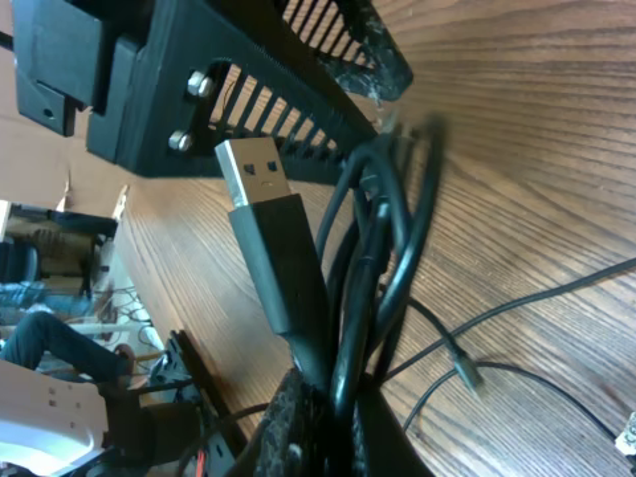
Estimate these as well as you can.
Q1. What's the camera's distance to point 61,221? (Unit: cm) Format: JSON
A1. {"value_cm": 366}

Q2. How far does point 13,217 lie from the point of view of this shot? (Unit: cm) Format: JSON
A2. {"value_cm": 351}

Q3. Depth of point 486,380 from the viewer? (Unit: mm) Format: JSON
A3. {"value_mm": 284}

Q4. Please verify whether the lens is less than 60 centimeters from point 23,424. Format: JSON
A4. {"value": true}

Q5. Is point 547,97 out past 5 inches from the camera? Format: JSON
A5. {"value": true}

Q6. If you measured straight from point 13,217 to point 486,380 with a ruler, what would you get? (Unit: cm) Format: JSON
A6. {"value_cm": 409}

